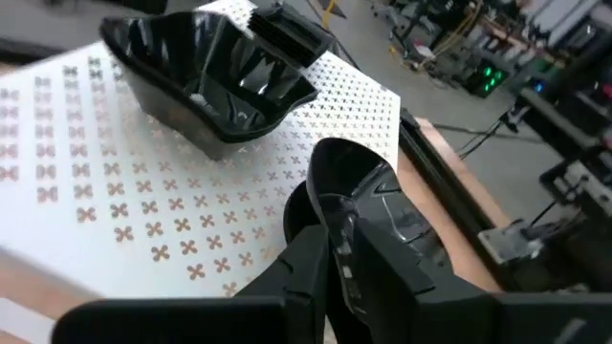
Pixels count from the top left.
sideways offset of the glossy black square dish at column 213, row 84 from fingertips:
0.072 m to the left
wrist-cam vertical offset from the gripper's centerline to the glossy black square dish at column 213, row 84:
0.042 m up
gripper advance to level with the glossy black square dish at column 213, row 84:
0.110 m
